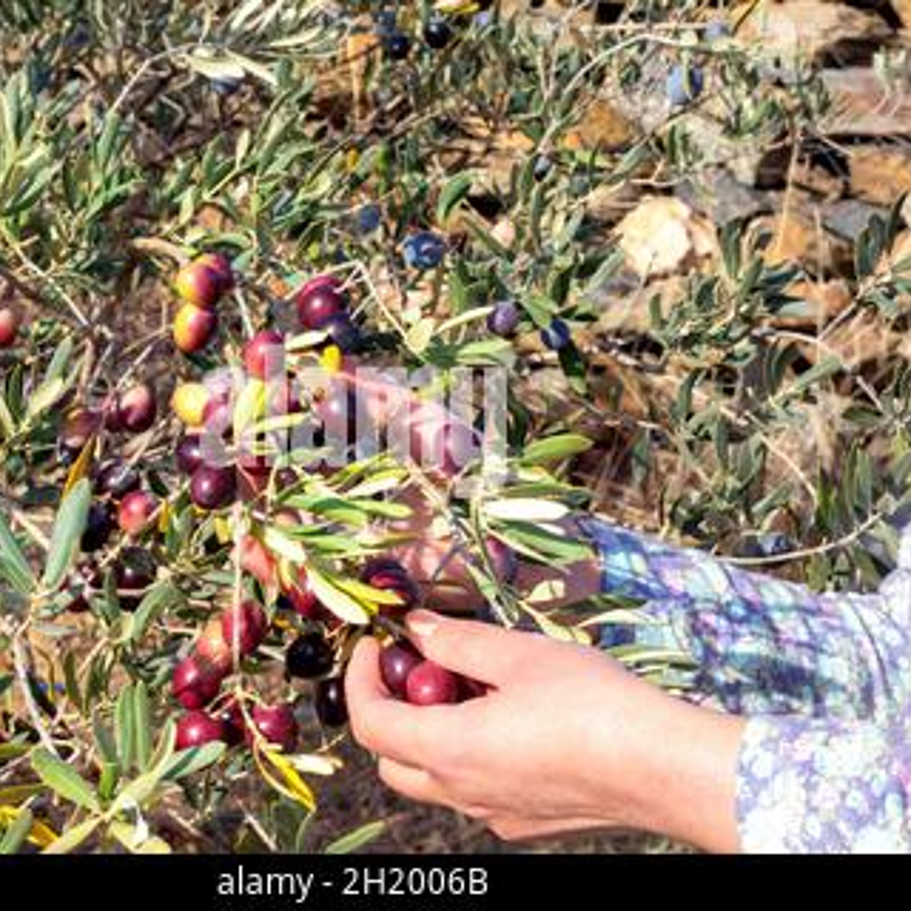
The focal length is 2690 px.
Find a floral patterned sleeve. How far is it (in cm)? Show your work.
Pixel: (758, 627)
Opposite edges: (579, 522), (889, 687)
Apparent size = √((889 − 579)² + (687 − 522)²) = 351 px
Real size ≈ 15.5 cm
Distance = focal length × real size ÷ apparent size = 2690 × 15.5 ÷ 351 = 118.8 cm
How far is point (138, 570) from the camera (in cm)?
117.9
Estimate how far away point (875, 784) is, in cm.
93.9
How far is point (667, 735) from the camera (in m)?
0.97
